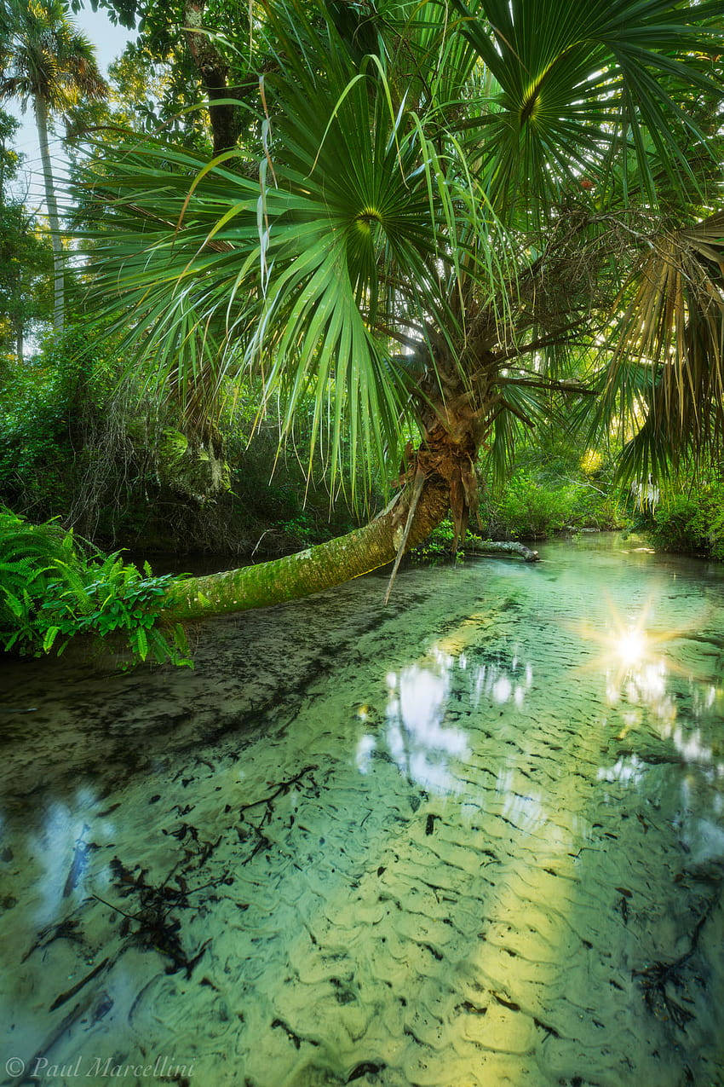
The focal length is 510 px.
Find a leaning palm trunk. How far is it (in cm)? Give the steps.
Pixel: (315, 561)
Opposite edges: (165, 617), (447, 509)
Span in the image = √((447 − 165)² + (617 − 509)²) = 302 px
Actual span ≈ 172.3 cm
Distance from the camera = focal length × actual span / span in the image = 510 × 172.3 / 302 = 291.0 cm
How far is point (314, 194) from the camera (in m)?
2.195
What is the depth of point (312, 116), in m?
2.055
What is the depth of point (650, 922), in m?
1.887
